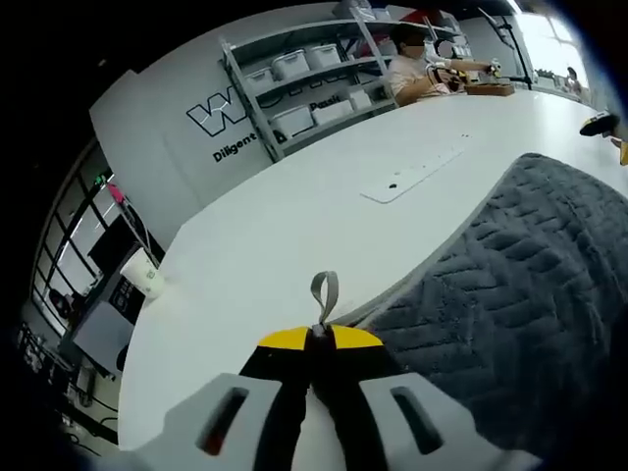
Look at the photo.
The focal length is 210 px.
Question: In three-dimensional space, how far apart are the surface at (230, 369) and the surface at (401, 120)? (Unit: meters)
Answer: 0.733 m.

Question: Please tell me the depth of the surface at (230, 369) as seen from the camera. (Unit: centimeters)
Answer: 12.8 cm.

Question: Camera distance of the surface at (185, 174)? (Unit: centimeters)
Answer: 189.0 cm.

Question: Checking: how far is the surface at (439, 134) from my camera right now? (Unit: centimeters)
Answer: 33.3 cm.

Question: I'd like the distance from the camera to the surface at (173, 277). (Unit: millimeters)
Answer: 326 mm.

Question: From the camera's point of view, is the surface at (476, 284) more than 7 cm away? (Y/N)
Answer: Y.

